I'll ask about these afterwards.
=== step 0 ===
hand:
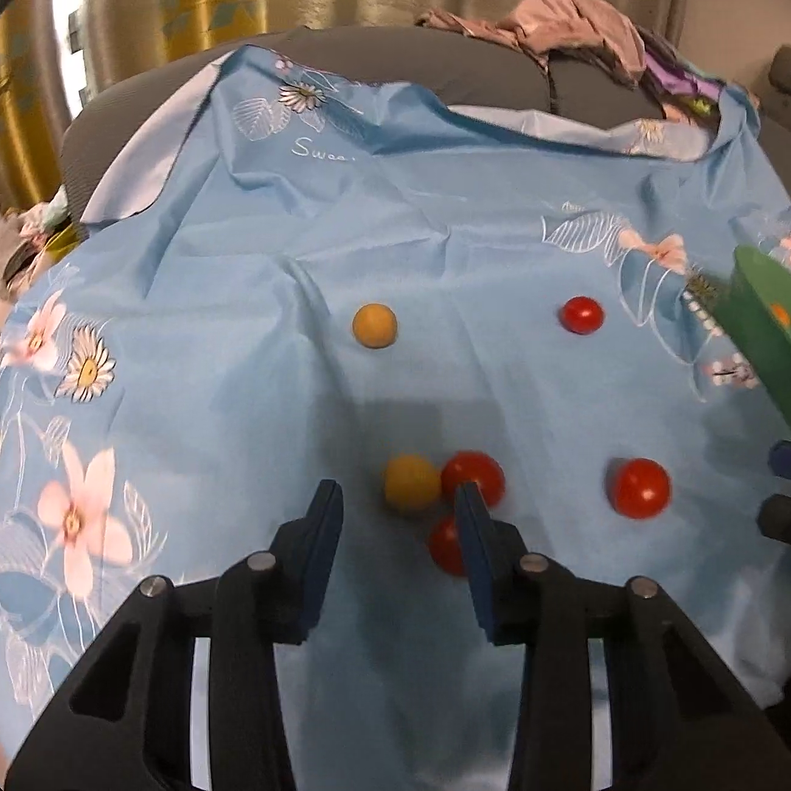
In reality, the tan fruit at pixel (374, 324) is 0.026 metres wide.
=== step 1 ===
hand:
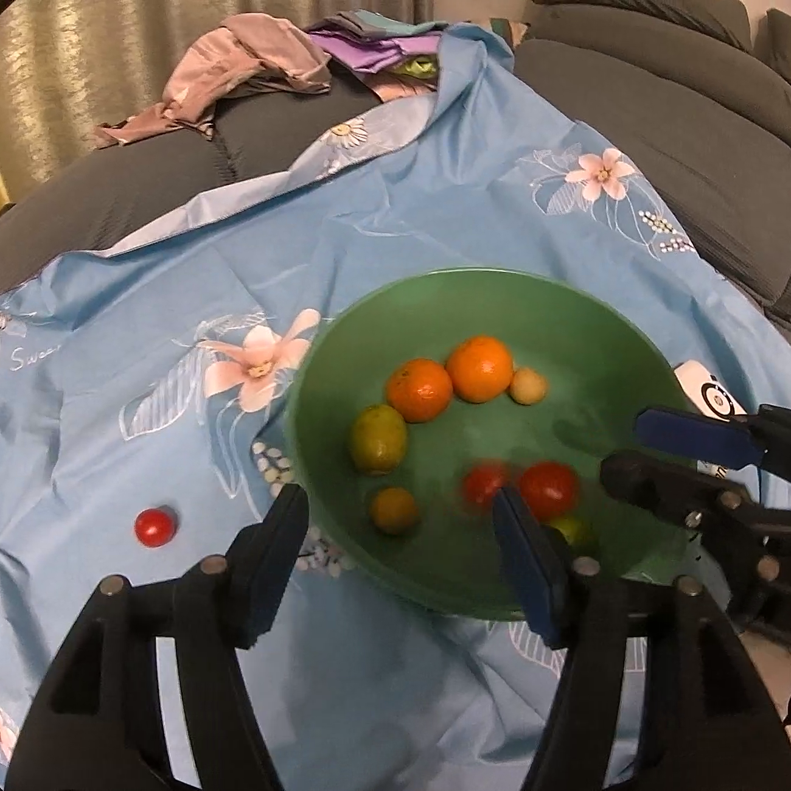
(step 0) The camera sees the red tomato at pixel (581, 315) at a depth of 0.220 metres.
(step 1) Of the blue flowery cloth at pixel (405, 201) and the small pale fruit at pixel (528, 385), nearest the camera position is the small pale fruit.
